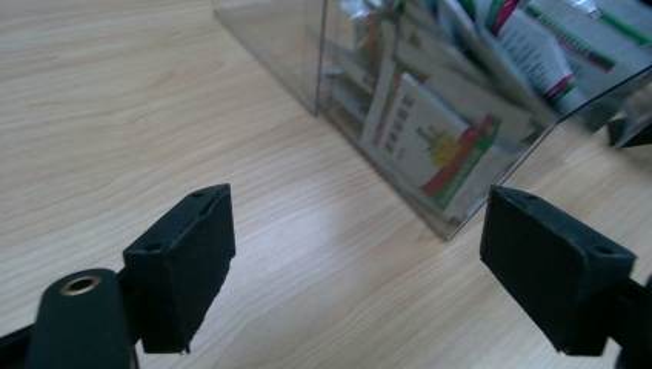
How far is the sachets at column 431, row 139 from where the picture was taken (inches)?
About 6.8 in.
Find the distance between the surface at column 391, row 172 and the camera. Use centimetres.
About 21.5 cm.
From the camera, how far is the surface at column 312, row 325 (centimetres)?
About 16.2 cm.
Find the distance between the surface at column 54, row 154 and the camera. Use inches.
About 8.2 in.
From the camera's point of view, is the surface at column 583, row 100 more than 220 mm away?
No.
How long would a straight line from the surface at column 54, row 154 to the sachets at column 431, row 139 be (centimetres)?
About 22.9 cm.
